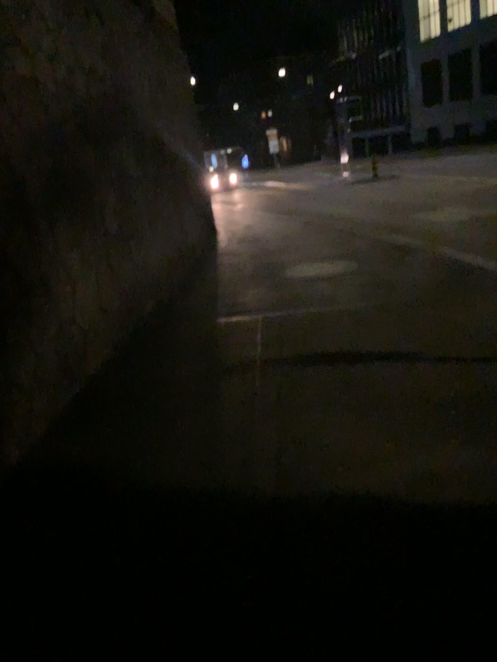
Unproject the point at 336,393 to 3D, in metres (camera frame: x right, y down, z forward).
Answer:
(0.56, 0.44, 3.51)

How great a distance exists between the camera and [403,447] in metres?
2.79

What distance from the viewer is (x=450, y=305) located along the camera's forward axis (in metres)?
4.71

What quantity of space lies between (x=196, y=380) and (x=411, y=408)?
1.51 m

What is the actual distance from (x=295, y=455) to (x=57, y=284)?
7.14ft

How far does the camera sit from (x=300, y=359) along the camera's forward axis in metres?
4.17

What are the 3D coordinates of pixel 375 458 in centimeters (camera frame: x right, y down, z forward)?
(63, 66, 272)

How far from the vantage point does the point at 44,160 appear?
4031mm

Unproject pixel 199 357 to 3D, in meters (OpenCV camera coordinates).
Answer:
(-0.38, 0.26, 4.38)

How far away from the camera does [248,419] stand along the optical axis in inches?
129

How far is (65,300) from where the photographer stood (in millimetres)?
4086

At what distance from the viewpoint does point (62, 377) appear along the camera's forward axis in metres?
3.84

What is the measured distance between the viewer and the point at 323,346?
14.4 feet

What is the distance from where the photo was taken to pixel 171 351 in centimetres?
455
